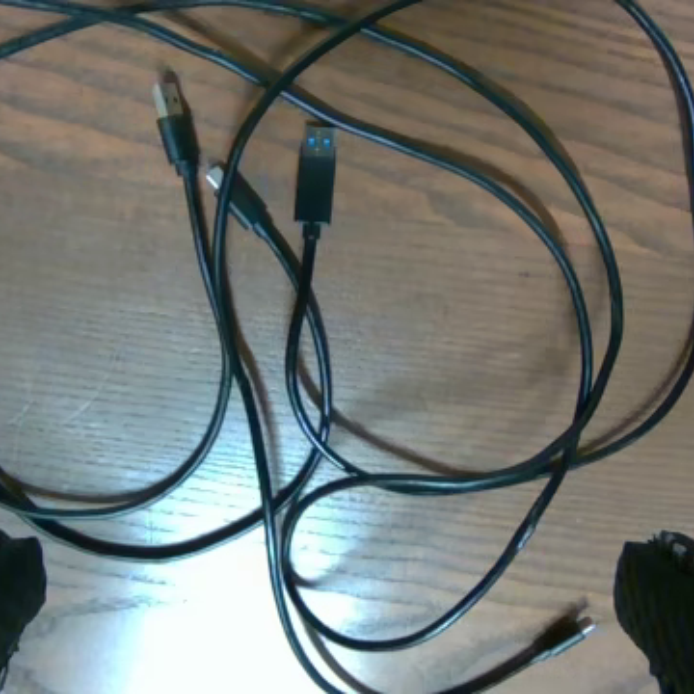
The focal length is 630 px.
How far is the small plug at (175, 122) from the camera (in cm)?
24.5
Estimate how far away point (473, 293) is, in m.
0.28
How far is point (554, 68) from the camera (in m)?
0.26
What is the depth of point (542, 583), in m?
0.31
